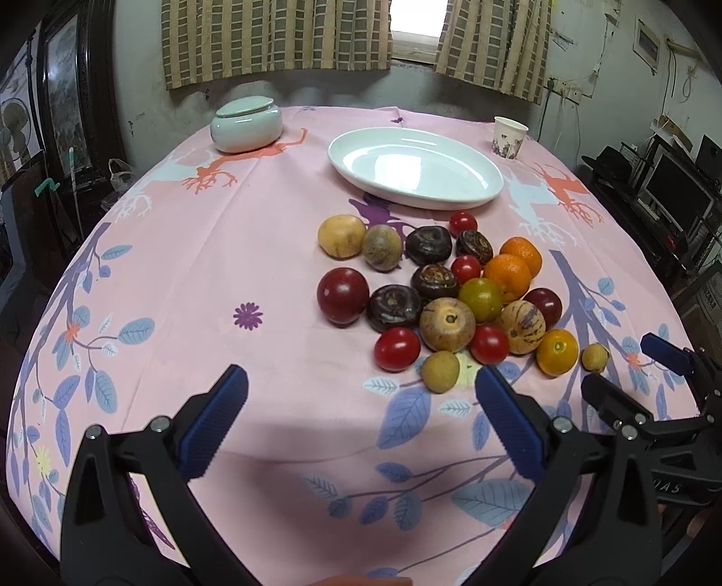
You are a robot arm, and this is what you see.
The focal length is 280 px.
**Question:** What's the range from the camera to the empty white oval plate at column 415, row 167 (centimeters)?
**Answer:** 38.7 cm.

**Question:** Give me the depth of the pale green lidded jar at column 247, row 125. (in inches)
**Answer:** 15.1 in.

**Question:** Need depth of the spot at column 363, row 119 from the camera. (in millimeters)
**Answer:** 534 mm.

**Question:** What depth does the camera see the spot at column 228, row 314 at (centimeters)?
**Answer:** 21.1 cm.

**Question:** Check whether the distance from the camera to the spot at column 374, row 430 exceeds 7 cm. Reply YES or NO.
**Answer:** YES.

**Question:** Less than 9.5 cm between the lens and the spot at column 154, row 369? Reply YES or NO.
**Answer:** NO.

